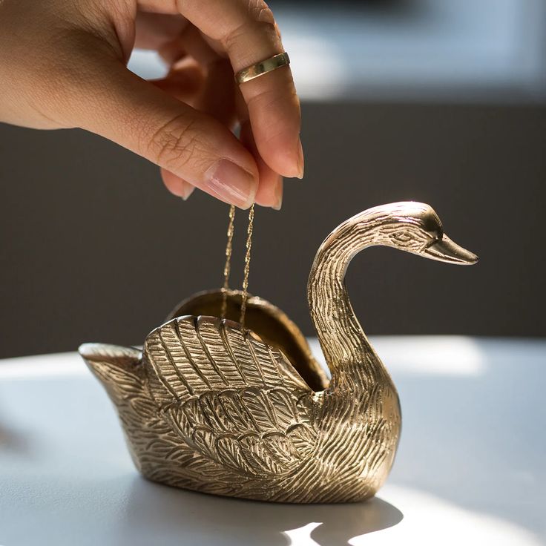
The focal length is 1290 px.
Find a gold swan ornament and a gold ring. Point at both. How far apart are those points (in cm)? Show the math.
Gold swan ornament: pixel (272, 383), depth ≈ 40.6 cm
Gold ring: pixel (262, 67), depth ≈ 42.0 cm
Gap in the image plane ≈ 10.2 cm
Depth gap = 42.0 − 40.6 = 1.4 cm
Total distance = √(gap in the image plane² + depth gap²) = √(10.2² + 1.4²) = 10.3 cm
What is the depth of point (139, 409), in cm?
42.3
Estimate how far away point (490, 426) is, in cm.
47.2
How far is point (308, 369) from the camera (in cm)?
42.8
